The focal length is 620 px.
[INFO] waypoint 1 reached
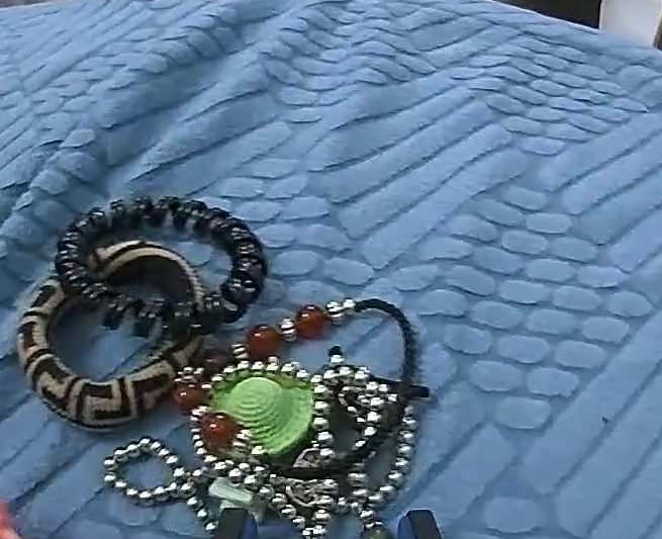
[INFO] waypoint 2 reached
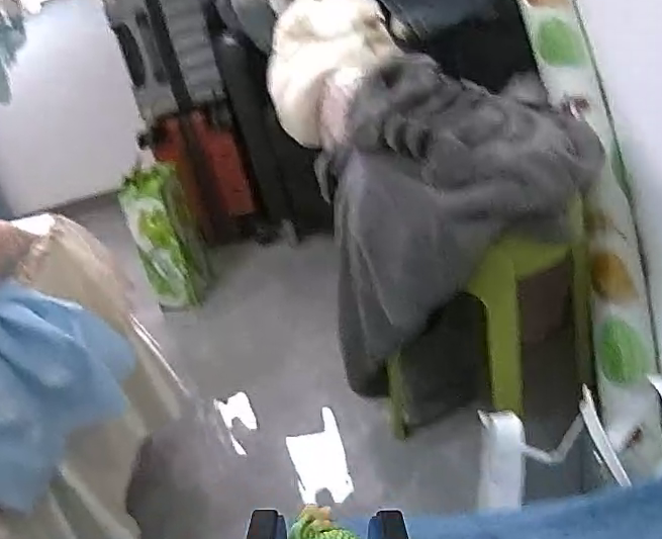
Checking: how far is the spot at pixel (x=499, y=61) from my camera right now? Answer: around 99.5 cm
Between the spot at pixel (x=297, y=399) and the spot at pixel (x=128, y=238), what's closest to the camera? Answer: the spot at pixel (x=297, y=399)
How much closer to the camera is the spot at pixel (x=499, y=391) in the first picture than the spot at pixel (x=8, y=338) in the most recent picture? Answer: 54.1 cm
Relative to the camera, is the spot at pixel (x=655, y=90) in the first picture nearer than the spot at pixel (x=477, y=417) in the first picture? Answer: no
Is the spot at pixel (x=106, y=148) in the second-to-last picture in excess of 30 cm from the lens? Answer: no
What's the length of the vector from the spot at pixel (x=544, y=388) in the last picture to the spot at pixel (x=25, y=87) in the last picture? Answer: around 212.1 cm
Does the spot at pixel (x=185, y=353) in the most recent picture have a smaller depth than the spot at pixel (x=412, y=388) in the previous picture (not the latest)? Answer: no
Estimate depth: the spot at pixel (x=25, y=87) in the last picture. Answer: around 214.8 cm
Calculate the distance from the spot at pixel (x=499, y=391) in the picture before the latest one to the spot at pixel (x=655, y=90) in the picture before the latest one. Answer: around 14.5 cm
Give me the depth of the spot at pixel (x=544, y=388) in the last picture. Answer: around 108.5 cm
